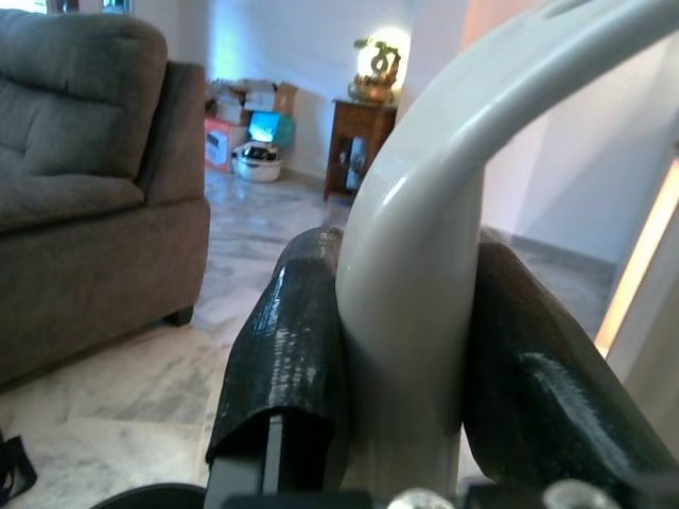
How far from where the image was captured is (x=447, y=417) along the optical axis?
0.070 meters

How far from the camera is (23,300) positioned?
36.31 inches

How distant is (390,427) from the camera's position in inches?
2.71

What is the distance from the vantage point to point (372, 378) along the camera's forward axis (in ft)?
0.213

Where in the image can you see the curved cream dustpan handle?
(424,244)

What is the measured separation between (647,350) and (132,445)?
1.038 m

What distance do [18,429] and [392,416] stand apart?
1231 mm

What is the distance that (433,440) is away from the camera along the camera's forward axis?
0.071 metres

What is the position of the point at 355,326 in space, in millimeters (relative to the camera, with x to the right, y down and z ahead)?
(2, 11, 62)

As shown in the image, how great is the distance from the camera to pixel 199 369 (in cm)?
123.3

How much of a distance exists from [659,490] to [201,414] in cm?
116.5

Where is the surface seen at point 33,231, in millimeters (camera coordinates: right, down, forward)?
(-638, -34, 899)

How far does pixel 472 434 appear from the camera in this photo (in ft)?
0.228

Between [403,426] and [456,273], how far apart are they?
0.090ft

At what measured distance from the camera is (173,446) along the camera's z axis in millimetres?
989

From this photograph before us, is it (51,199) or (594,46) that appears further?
(51,199)

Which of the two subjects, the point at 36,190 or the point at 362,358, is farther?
the point at 36,190
